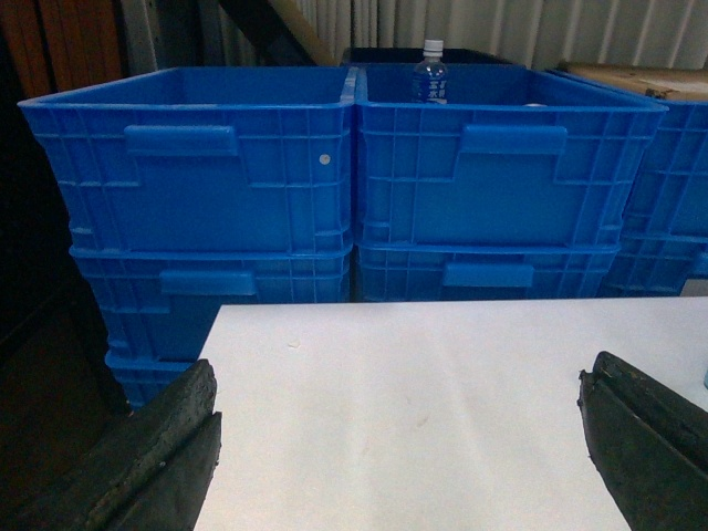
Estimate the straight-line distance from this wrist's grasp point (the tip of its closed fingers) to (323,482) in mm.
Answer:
250

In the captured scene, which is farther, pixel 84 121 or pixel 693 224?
pixel 693 224

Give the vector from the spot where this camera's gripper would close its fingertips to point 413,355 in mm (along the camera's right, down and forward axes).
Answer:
(41, 54, 335)

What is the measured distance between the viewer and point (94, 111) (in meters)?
0.41

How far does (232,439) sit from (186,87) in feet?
2.15

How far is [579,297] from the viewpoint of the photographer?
549 millimetres

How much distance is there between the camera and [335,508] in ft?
0.98

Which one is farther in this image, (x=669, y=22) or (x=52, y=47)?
(x=669, y=22)

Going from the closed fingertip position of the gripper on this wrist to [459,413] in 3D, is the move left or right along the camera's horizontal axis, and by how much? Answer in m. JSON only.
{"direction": "right", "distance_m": 0.073}

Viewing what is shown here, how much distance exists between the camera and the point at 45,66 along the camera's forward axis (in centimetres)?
73.7

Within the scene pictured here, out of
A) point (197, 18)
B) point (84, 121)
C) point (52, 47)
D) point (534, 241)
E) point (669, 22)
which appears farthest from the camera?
point (669, 22)

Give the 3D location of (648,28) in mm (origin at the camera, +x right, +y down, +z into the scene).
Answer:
(917, -797, 1414)

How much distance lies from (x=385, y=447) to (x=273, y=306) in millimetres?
221

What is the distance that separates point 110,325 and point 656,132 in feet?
2.26

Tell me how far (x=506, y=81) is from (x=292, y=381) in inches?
27.11

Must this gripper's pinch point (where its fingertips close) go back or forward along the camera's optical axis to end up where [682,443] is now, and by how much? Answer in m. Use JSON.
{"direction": "back", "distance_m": 0.026}

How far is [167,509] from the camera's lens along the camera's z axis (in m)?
0.08

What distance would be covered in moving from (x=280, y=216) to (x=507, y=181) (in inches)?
9.57

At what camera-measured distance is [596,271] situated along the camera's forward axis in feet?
1.75

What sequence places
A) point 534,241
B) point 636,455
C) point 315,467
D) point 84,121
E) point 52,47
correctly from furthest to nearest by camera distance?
point 52,47 → point 534,241 → point 84,121 → point 315,467 → point 636,455

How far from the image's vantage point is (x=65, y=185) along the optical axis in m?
0.46

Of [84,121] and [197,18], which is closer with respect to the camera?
[84,121]

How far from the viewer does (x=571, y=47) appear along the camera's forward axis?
4.779 ft

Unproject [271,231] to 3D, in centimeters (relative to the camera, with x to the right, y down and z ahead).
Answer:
(-9.6, -4.8, 47.6)

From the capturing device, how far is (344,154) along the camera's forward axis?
17.98 inches

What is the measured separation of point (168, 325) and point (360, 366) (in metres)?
0.26

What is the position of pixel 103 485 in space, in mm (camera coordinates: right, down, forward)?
(-38, 31, 65)
